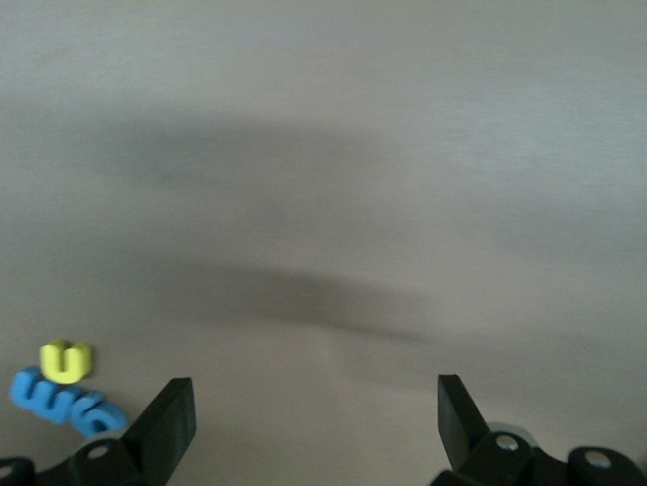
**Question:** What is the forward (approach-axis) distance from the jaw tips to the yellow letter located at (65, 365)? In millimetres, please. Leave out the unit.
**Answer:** 82

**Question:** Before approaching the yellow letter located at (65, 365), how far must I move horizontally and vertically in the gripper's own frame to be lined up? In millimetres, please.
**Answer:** 157 to the left, 31 down

